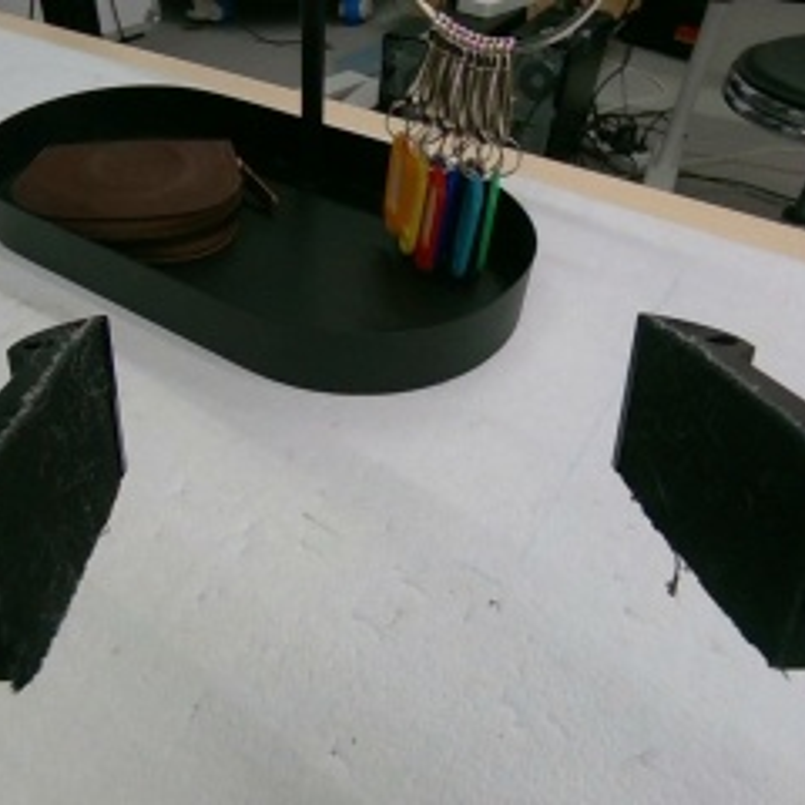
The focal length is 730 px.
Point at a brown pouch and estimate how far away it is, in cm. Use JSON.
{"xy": [142, 192], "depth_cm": 33.8}
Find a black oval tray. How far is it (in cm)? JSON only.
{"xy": [310, 303], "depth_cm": 32.0}
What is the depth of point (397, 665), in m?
0.200
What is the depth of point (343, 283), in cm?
33.1
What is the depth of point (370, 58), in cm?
237.9
